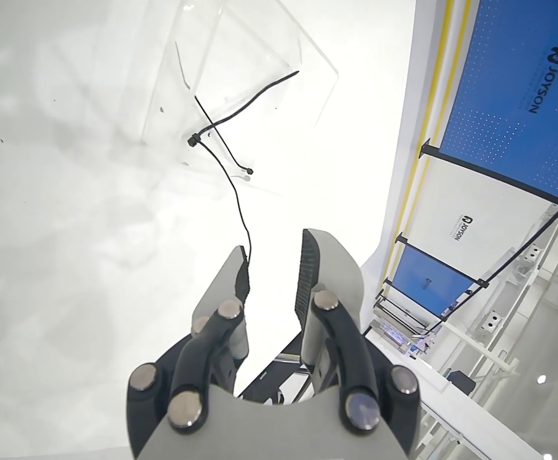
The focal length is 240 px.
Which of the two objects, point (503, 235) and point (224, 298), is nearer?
point (224, 298)

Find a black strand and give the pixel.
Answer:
(238,203)

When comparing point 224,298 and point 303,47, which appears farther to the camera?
point 303,47

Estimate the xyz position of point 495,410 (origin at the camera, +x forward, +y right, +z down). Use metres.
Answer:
(3.369, 3.403, 2.839)

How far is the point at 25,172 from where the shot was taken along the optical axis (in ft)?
0.391

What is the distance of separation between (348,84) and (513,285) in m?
4.855

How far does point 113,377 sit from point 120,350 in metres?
0.038

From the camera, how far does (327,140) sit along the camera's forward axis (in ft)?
0.876

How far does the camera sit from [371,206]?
0.451 metres

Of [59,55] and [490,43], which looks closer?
[59,55]

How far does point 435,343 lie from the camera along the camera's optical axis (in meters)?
4.225

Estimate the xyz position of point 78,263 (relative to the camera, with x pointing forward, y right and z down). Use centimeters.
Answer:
(16.1, -13.8, 2.3)

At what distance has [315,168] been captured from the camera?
28.0cm

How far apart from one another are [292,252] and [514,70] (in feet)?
5.784

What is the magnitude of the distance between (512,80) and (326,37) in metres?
1.772

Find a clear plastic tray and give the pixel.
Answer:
(314,79)

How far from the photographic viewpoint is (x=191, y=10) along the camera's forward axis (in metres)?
0.131

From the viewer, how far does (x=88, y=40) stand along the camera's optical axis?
110 mm

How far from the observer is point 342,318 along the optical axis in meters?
0.078
